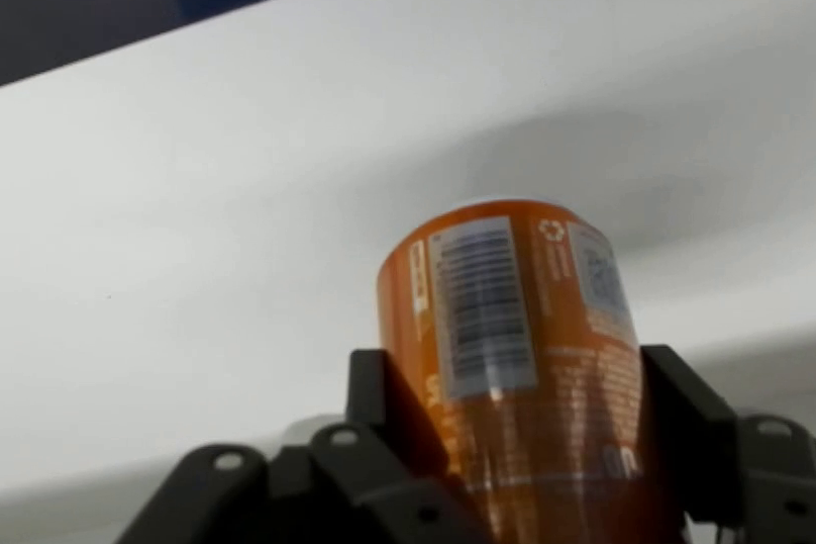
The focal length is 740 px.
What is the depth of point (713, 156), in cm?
21.9
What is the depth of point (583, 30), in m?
0.178
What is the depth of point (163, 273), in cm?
24.4
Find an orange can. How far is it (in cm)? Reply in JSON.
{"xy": [525, 387], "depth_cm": 13.2}
